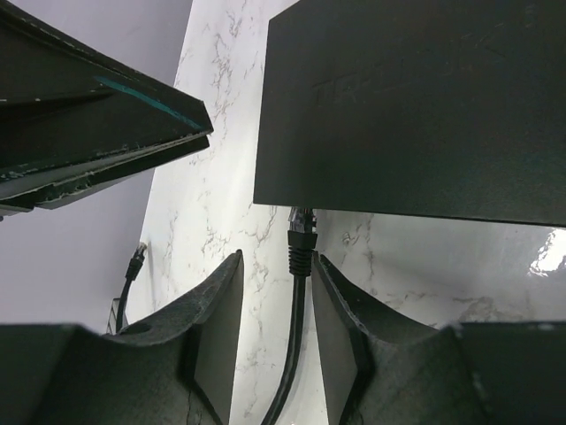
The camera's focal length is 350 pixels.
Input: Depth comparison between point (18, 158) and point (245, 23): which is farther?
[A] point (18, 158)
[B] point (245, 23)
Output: B
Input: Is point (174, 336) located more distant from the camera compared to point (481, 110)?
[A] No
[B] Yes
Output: A
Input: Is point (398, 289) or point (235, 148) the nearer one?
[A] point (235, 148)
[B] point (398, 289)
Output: B
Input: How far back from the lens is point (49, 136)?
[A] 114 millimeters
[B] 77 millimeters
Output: A
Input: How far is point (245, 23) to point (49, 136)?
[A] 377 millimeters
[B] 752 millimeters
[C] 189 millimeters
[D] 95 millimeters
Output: C
